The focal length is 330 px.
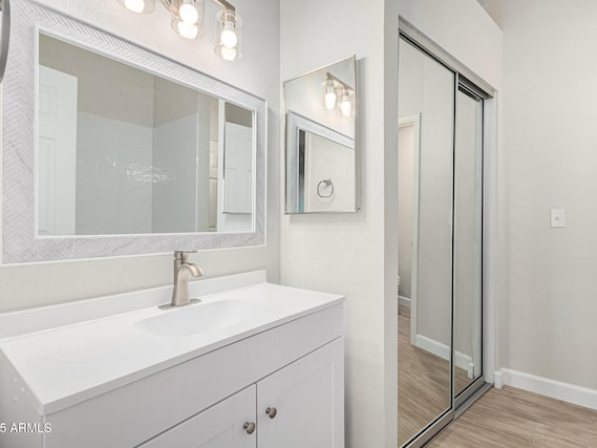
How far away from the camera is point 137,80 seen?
1214 mm

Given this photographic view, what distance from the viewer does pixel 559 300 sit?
2.05m

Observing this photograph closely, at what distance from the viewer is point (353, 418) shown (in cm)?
142

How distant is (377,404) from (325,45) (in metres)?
1.57

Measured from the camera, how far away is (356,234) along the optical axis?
1.42m

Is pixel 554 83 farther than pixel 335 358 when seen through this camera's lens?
Yes

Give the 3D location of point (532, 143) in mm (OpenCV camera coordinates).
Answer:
(1550, -534, 2145)

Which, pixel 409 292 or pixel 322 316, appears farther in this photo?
pixel 409 292

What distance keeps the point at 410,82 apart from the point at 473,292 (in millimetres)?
1444

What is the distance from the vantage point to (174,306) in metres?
1.19

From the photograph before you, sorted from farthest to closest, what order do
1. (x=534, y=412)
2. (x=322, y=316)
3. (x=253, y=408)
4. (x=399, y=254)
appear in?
(x=534, y=412) → (x=399, y=254) → (x=322, y=316) → (x=253, y=408)

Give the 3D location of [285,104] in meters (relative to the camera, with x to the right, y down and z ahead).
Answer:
(-0.06, -0.60, 1.67)

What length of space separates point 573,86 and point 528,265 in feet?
3.79

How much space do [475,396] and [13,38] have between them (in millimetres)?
2754

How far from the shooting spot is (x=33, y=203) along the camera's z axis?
99cm

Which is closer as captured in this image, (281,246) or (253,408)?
(253,408)

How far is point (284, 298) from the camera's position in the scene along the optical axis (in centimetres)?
131

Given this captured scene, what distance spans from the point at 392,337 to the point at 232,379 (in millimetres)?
754

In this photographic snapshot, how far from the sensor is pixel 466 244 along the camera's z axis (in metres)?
2.08

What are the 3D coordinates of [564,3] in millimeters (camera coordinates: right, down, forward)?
(1666, -1375, 2017)

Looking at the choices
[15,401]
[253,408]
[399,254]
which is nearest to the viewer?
[15,401]

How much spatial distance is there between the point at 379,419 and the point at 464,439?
0.72 metres

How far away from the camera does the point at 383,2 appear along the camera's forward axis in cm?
130
